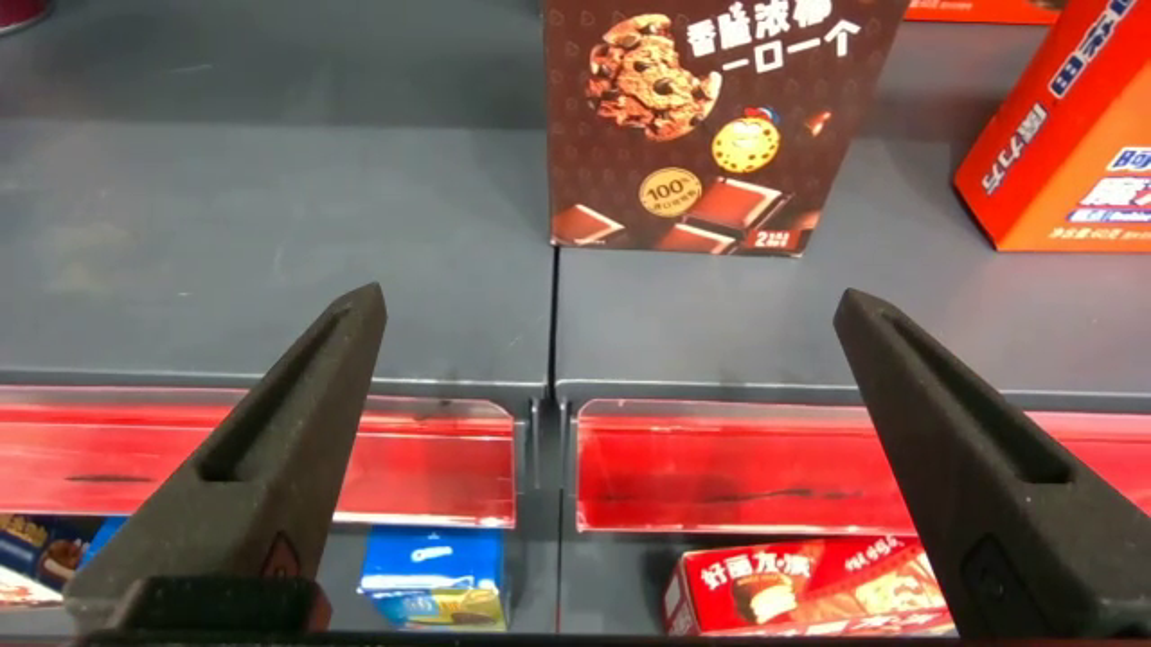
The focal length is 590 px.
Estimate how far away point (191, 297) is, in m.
0.202
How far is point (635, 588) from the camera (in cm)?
54.2
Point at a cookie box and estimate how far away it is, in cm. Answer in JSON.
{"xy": [1052, 177], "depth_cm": 19.7}
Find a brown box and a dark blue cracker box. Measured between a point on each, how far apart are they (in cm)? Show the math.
Brown box: at (709, 90), depth ~ 16.9 cm
Dark blue cracker box: at (434, 586), depth ~ 42.1 cm
Gap in the image plane ~ 29.2 cm
Depth gap = 42.1 - 16.9 = 25.2 cm
Total distance = sqrt(gap in the image plane**2 + depth gap**2) = sqrt(29.2**2 + 25.2**2) = 38.6 cm
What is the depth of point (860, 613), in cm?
43.7
